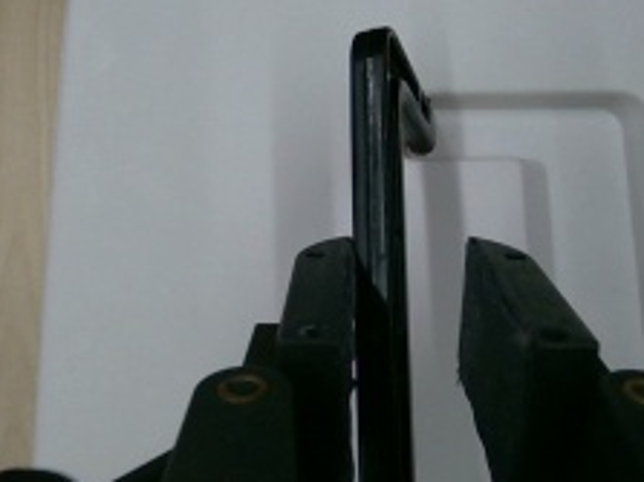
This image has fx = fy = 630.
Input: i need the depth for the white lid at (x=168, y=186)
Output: approximately 0.157m
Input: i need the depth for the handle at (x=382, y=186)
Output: approximately 0.097m
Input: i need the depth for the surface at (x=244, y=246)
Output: approximately 0.152m
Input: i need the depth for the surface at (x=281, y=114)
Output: approximately 0.162m
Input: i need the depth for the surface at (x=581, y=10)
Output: approximately 0.167m
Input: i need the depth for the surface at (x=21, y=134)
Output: approximately 0.307m
